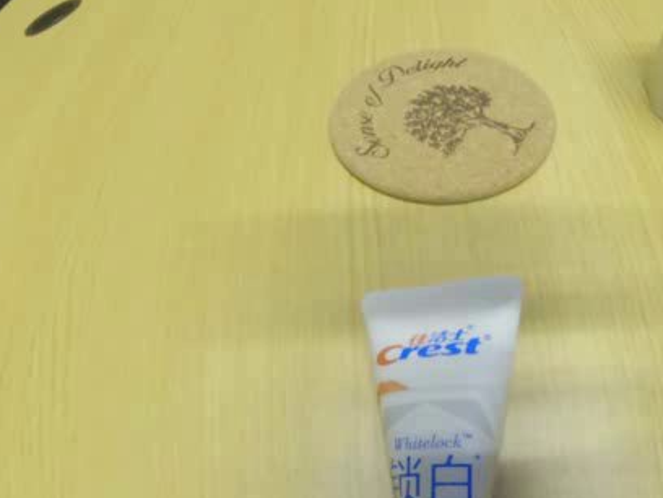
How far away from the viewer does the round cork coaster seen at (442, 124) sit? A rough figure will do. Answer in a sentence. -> The distance between the lens and the round cork coaster seen at (442, 124) is 9in.
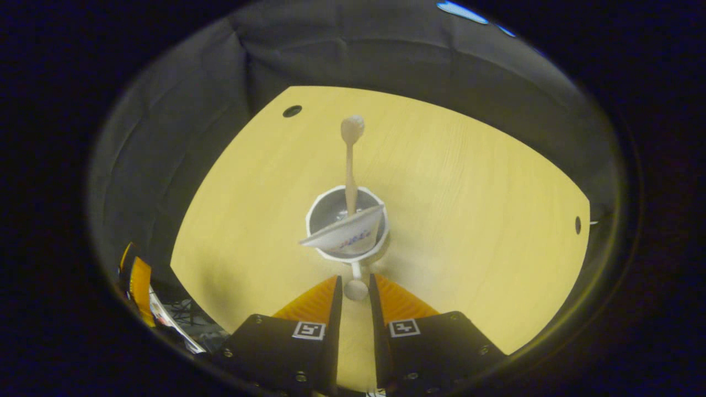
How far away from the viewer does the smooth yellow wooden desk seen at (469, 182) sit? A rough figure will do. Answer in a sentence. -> The distance between the lens and the smooth yellow wooden desk seen at (469, 182) is 11in.
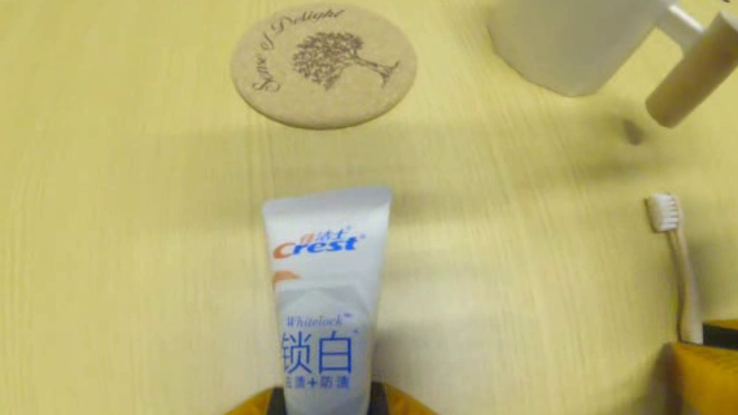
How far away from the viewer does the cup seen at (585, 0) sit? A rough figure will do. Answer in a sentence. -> The distance between the lens and the cup seen at (585, 0) is 6in.
